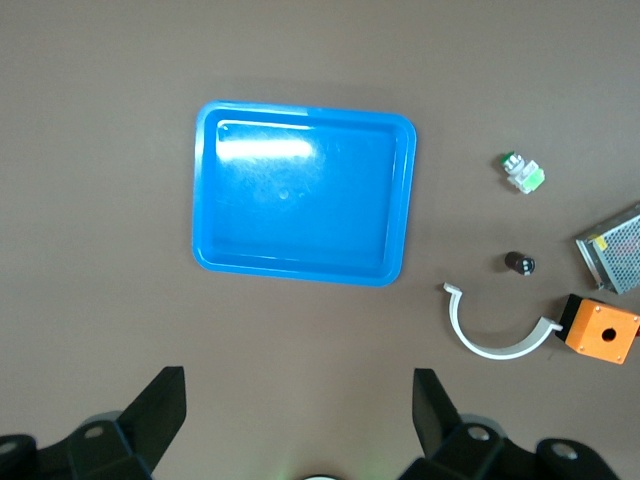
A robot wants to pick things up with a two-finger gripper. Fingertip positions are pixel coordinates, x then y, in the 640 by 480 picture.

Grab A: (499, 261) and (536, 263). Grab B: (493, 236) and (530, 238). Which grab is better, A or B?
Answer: A

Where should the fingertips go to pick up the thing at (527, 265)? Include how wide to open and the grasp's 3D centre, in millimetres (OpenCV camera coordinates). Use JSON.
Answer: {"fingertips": [[509, 275], [525, 248]], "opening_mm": 48, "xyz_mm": [303, 27, 602]}

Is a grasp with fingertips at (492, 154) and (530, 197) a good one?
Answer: Yes

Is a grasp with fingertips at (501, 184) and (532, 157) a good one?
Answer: Yes

